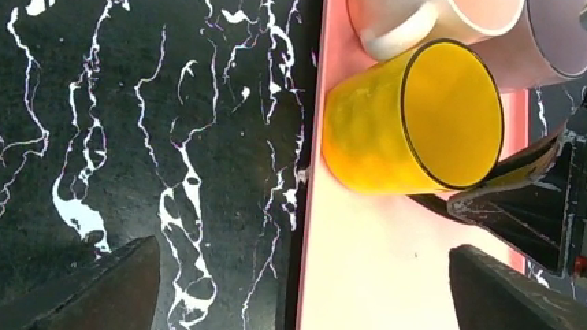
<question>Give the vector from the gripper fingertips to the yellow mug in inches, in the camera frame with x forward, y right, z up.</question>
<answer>8.1, 3.1, 2.0</answer>
